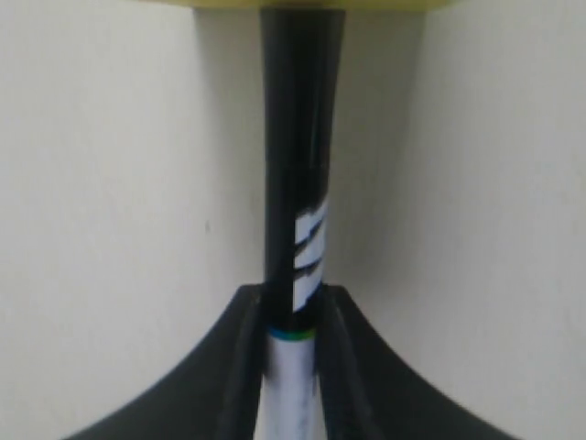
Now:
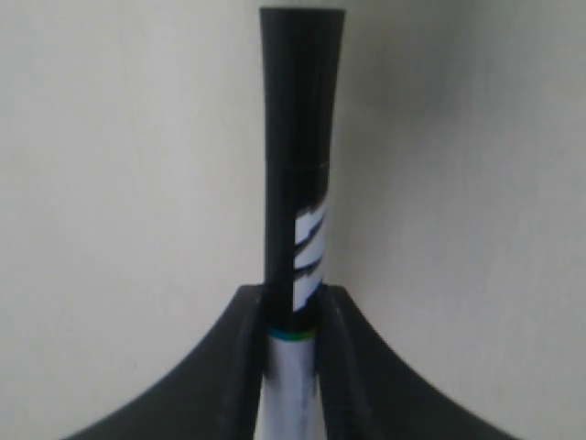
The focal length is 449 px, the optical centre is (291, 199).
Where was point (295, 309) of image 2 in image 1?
moved
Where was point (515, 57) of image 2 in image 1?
out of view
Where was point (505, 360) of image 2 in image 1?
out of view
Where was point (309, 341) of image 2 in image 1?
moved
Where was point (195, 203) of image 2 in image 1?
out of view
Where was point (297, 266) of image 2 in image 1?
moved
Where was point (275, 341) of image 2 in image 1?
moved
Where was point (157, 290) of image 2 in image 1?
out of view
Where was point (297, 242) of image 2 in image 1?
moved
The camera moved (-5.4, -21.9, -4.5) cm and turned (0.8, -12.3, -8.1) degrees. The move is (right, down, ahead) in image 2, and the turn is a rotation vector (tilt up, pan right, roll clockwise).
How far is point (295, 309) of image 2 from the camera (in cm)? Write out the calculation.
Same point in image 1: it moved, so can't triangulate
Depth ≈ 9.9 cm
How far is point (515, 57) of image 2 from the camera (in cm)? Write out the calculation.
Same point in image 1: out of view, so can't triangulate
Depth ≈ 10.7 cm
